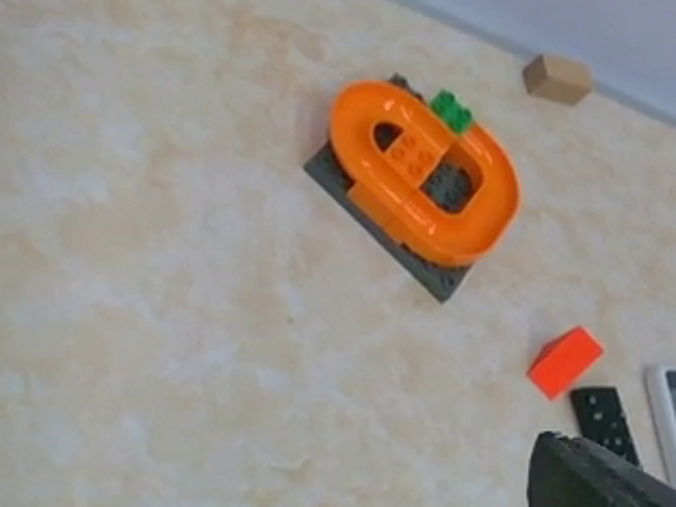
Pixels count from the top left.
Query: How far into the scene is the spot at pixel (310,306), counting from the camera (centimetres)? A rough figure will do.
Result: 57 cm
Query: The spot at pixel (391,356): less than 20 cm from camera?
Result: No
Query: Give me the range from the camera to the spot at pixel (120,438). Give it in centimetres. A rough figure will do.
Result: 46 cm
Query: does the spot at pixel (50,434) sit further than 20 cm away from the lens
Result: Yes
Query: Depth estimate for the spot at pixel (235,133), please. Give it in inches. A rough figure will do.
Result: 24 in
